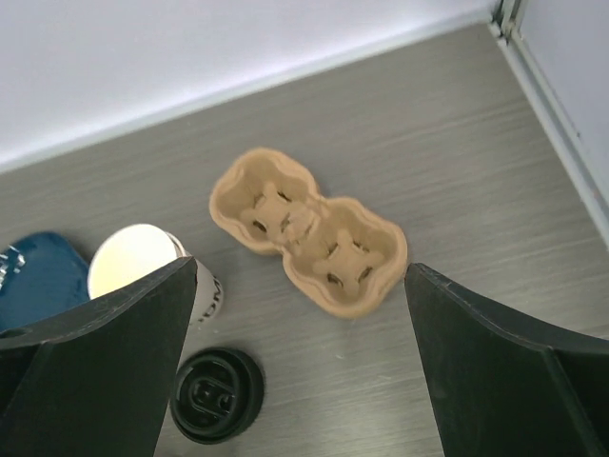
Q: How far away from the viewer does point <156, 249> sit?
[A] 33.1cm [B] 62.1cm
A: [A] 33.1cm
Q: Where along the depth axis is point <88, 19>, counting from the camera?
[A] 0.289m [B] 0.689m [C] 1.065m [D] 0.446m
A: [D] 0.446m
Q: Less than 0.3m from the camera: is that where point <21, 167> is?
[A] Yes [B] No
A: [B] No
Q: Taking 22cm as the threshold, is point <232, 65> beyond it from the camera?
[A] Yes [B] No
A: [A] Yes
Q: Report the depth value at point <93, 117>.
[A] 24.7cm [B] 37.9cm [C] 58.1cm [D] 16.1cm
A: [C] 58.1cm
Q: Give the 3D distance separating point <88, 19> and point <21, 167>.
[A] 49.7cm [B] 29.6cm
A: [B] 29.6cm
